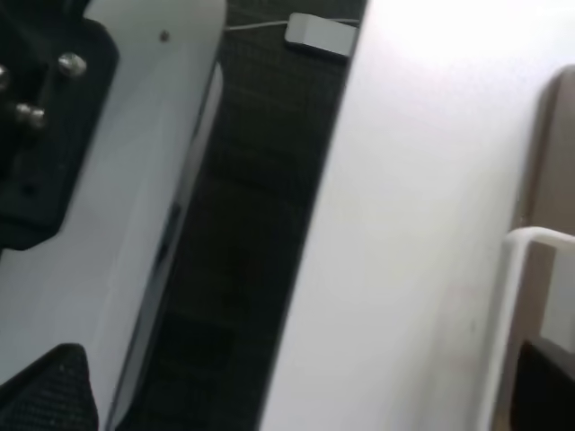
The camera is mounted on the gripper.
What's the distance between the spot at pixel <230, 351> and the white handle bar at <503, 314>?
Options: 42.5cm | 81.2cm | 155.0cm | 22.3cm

81.2cm

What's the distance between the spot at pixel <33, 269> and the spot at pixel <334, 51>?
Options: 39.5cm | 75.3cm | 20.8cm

75.3cm

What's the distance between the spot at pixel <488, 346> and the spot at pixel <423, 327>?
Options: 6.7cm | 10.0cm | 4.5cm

6.7cm

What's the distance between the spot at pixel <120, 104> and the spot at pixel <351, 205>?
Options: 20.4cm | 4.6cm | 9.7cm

20.4cm

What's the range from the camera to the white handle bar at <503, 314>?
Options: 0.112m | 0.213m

0.213m

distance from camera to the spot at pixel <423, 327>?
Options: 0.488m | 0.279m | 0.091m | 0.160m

0.279m

